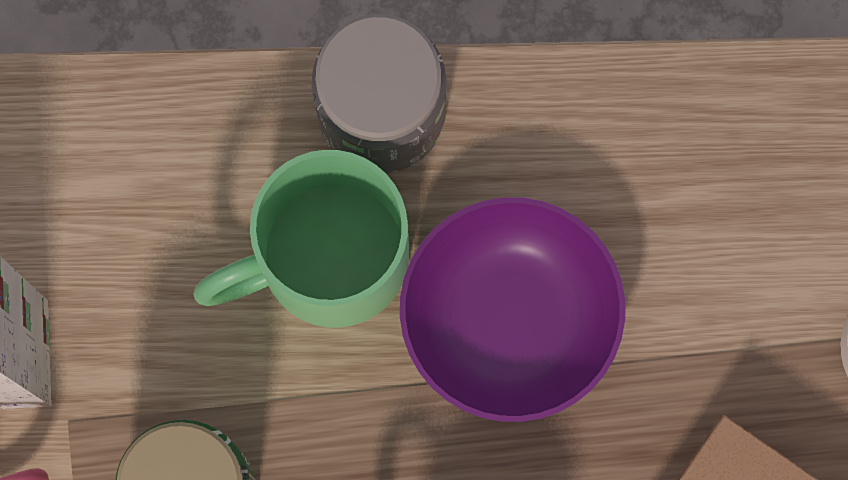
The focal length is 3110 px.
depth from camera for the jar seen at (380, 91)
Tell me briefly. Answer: 1.5m from the camera.
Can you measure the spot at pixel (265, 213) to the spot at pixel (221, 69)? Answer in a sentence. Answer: The distance is about 0.1m.
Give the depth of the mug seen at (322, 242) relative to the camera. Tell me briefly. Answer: 1.6m or so.
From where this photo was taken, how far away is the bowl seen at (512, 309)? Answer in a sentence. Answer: Its depth is about 1.6m.
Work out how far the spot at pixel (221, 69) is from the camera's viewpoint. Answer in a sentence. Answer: The camera is 1.6m from the spot at pixel (221, 69).
